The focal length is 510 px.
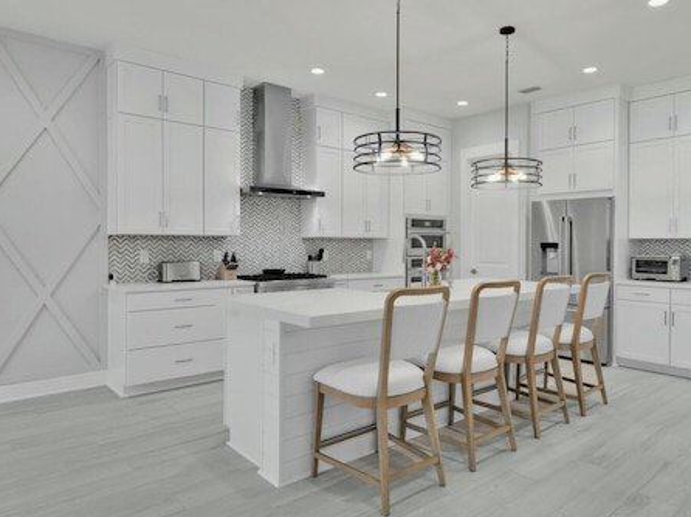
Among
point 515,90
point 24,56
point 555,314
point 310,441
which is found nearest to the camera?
point 310,441

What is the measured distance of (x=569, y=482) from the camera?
102 inches

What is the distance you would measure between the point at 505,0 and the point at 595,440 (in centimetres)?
296

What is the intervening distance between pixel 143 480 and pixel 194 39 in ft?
10.8

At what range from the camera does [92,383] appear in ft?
15.4

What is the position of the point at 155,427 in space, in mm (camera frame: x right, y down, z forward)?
(-1277, 1153, 3626)

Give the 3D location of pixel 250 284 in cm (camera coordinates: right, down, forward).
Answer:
(-89, 24, 496)

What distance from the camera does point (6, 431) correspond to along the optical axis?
3641 mm

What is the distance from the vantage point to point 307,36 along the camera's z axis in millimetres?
4076

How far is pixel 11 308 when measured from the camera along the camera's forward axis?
434cm

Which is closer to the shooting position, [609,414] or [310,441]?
[310,441]

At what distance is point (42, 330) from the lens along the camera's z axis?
448 cm

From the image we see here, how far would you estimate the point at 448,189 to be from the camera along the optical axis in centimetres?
685

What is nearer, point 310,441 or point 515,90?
point 310,441

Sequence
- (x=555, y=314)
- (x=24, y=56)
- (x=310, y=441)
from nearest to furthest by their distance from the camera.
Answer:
(x=310, y=441) < (x=555, y=314) < (x=24, y=56)

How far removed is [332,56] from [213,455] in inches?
131

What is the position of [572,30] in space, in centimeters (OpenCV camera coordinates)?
(176, -177, 374)

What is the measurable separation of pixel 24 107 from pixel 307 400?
3.49 meters

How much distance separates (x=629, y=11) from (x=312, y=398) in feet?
11.1

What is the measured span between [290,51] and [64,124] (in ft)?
6.61

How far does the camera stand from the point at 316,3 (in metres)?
3.49

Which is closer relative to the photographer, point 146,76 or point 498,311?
point 498,311

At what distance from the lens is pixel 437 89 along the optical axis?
17.7ft
